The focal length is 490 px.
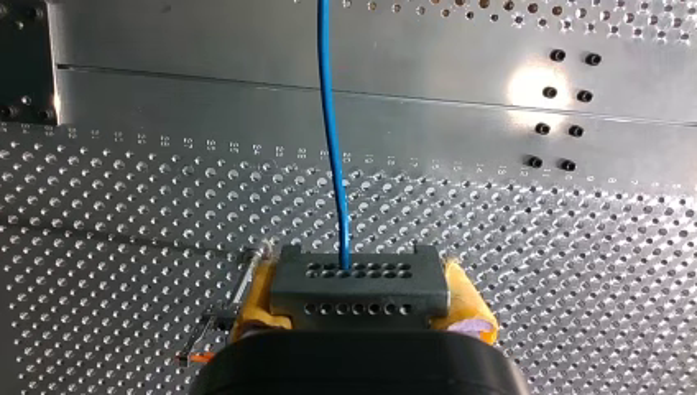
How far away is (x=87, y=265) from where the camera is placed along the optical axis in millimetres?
471

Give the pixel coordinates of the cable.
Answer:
(332, 124)

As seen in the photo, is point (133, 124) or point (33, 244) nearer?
point (133, 124)

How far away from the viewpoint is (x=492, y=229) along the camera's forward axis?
46.2 cm

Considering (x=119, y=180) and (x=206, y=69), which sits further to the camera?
(x=119, y=180)

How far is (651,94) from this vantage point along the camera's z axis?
424 millimetres

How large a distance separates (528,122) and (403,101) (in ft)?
0.363

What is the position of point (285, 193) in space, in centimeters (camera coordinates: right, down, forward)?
(-6.0, -1.6, 45.0)

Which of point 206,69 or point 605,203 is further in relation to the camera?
point 605,203

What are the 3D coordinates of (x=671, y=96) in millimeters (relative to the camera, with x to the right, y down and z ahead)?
(274, -98, 425)

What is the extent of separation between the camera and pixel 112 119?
0.428 m

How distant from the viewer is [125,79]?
41.9 cm

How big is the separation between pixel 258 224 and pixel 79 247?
0.169 metres

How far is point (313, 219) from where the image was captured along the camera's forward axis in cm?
45.7

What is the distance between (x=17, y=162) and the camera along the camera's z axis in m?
0.439

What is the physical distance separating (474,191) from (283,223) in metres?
0.178

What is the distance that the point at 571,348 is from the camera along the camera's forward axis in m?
0.503

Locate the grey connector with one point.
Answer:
(359, 298)

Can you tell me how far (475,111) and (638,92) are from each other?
0.453ft
